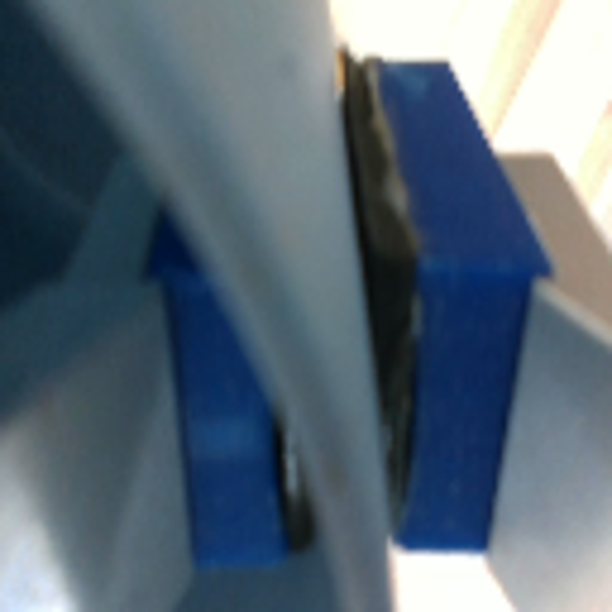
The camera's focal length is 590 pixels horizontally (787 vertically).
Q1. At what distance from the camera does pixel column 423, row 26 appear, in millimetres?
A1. 440 millimetres

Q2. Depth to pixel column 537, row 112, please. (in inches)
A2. 18.6 inches

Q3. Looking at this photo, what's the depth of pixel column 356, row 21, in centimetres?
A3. 42.9 centimetres

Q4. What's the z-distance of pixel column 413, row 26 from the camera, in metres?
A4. 0.439 metres

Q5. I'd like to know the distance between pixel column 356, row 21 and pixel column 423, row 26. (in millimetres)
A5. 52 millimetres

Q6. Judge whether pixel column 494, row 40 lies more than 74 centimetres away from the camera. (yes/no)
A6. No

